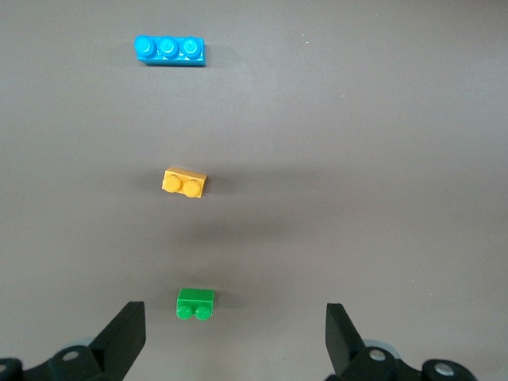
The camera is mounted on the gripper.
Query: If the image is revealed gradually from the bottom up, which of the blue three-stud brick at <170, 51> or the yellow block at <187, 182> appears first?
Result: The yellow block.
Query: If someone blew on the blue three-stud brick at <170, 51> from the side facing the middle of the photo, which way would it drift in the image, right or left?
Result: Left.
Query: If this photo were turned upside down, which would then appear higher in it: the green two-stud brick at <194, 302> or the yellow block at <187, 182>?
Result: The green two-stud brick.
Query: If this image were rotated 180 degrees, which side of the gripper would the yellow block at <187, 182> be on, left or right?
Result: Right.
